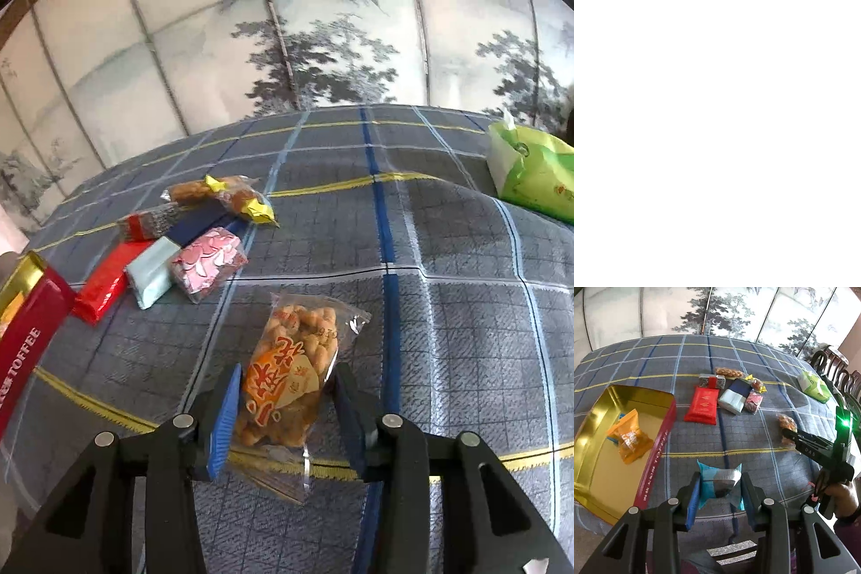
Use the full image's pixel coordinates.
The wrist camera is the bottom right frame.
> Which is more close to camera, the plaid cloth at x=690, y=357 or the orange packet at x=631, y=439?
the orange packet
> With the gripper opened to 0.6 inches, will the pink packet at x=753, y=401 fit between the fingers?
no
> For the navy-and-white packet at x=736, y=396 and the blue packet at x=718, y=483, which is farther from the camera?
the navy-and-white packet
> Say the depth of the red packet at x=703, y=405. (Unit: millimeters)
267 millimeters
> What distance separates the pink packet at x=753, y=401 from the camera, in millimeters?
289 millimeters
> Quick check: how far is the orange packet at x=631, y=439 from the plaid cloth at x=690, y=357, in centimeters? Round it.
32 centimeters
